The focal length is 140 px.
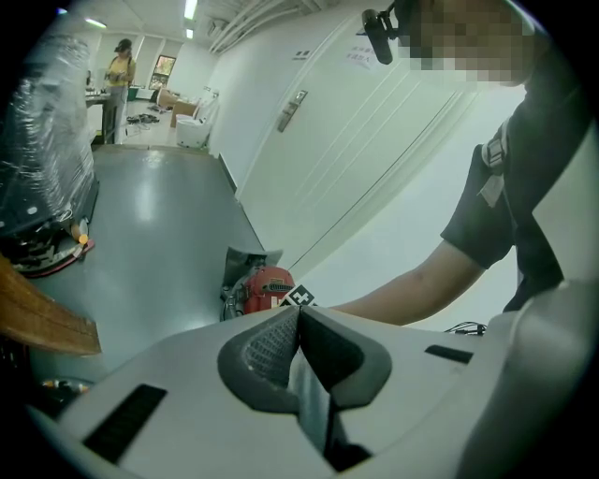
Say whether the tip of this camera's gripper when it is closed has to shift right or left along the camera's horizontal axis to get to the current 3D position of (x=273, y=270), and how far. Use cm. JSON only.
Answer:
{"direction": "left", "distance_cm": 11.9}

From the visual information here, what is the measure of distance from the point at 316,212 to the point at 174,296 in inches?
37.89

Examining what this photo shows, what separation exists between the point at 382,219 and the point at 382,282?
29.7cm

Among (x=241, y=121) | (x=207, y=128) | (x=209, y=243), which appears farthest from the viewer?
(x=207, y=128)

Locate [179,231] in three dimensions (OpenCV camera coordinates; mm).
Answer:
(-891, -37, 857)

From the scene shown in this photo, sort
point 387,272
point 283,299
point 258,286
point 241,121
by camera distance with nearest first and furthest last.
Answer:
point 283,299
point 258,286
point 387,272
point 241,121

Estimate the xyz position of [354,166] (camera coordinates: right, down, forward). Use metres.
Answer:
(0.269, -0.351, 0.636)

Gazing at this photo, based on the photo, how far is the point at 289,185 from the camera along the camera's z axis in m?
0.93

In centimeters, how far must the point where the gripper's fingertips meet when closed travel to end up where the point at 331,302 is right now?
79.8

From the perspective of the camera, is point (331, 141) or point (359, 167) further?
point (331, 141)

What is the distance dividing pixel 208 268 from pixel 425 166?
1301 mm

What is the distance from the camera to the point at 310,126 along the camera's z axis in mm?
762

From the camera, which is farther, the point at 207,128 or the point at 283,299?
the point at 207,128

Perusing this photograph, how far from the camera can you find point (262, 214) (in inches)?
45.90

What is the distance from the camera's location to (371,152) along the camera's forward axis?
571 mm

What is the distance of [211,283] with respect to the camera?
2.585 feet

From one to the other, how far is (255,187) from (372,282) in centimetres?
116.0

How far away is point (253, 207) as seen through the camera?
1.25 metres

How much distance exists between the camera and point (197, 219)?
101.8 cm

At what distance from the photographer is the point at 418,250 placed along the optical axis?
1.612 ft

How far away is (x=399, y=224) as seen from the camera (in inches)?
21.17

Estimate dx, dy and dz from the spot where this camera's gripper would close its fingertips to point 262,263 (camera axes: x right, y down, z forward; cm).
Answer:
(-19.0, 7.7, 55.4)

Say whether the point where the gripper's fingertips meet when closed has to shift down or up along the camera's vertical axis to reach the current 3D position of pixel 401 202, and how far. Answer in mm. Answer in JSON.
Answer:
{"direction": "up", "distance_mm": 199}

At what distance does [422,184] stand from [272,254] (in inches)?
29.06

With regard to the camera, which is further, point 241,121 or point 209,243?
point 241,121

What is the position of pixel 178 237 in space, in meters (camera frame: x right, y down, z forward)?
(-0.872, 0.005, 0.830)

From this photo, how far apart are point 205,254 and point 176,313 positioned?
1.418 feet
